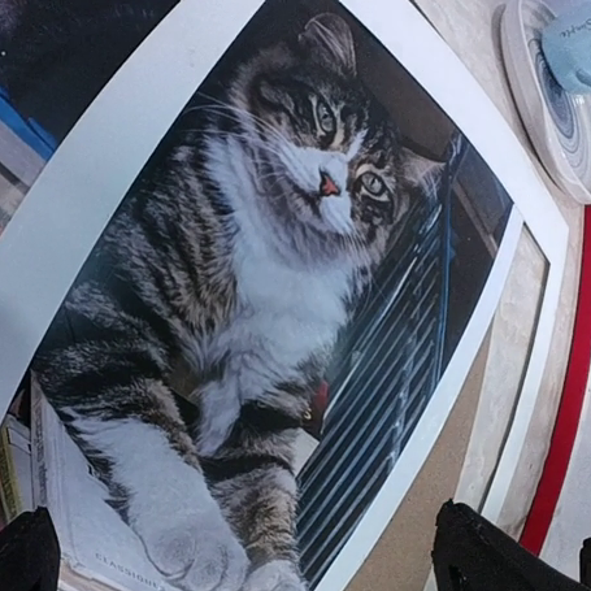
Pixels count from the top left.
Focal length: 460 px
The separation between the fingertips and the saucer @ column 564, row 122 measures 40.3 centimeters.
